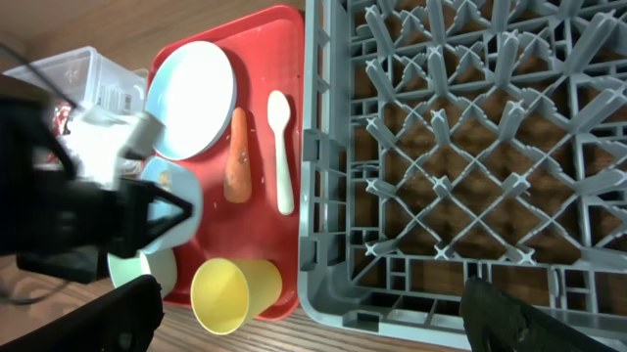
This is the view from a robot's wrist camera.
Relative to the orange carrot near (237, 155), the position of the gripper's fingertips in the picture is lower.
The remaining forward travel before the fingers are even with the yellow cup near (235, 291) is 21 cm.
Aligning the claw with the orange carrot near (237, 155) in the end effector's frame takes 10 cm left and 8 cm down.
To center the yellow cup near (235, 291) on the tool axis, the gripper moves 9 cm left and 21 cm down.
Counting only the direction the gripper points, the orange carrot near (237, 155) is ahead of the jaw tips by 31 cm.
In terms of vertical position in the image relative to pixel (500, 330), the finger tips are further up.
